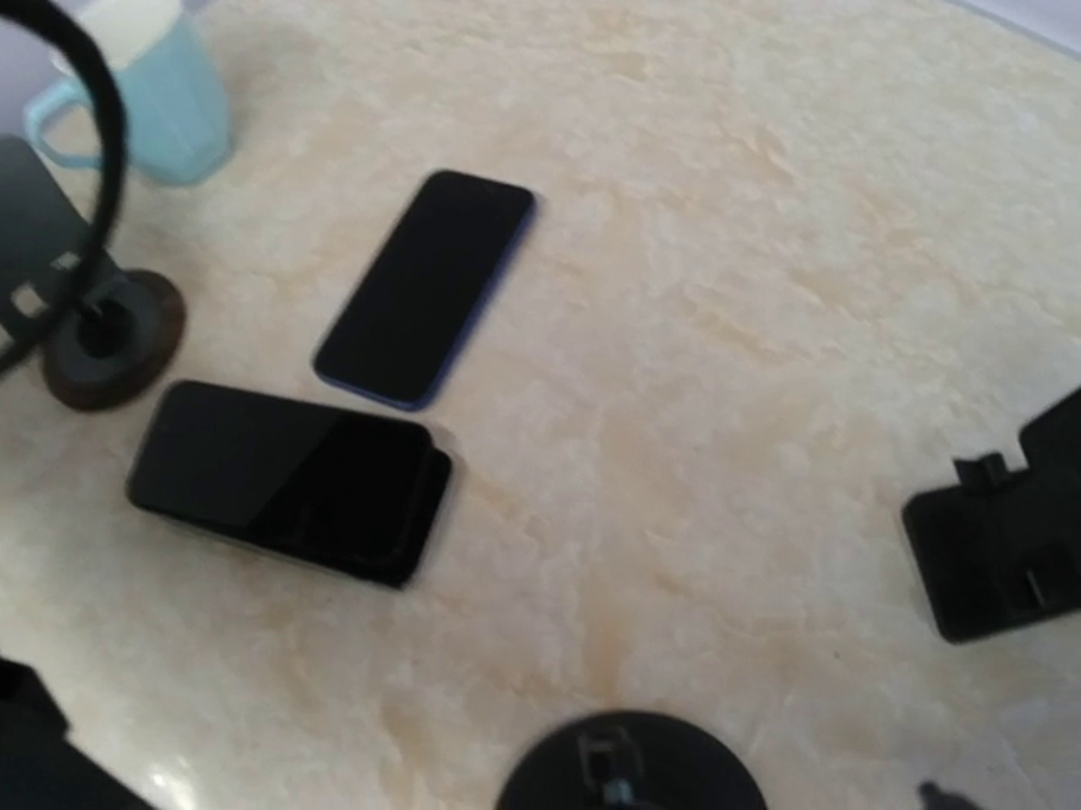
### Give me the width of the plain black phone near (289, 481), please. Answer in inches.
2.9 inches, roughly.

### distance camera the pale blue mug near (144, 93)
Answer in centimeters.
That's 44.5 centimeters.

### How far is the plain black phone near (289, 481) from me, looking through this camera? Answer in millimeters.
Maybe 401 millimeters.

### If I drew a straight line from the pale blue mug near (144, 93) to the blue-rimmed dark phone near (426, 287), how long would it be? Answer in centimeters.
~19.8 centimeters

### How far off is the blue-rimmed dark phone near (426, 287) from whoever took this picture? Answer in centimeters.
Estimated at 45.2 centimeters.

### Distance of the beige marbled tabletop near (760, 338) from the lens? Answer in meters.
Approximately 0.425 meters.

